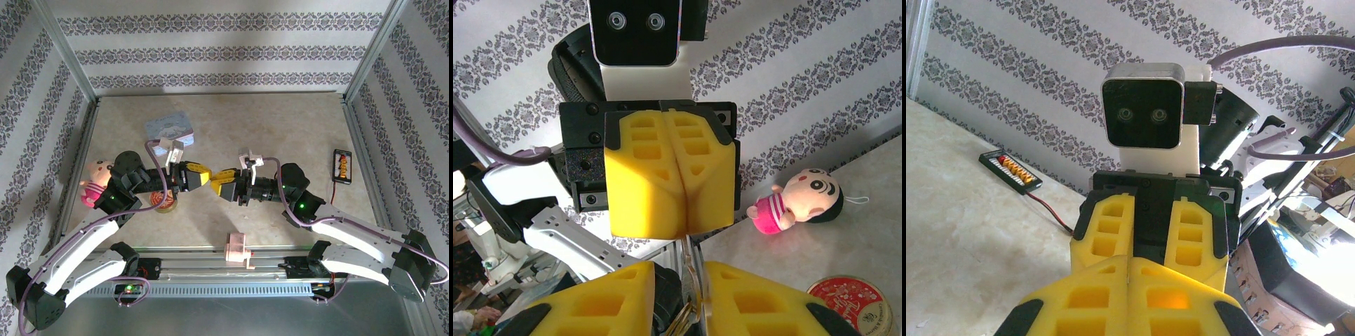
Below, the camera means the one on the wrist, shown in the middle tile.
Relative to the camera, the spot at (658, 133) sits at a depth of 113 mm.
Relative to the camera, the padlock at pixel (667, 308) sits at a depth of 391 mm.
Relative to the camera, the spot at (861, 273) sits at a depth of 406 mm.
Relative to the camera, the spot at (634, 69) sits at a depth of 150 mm.
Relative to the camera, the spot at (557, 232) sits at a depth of 422 mm.
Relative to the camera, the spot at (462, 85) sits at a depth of 618 mm.
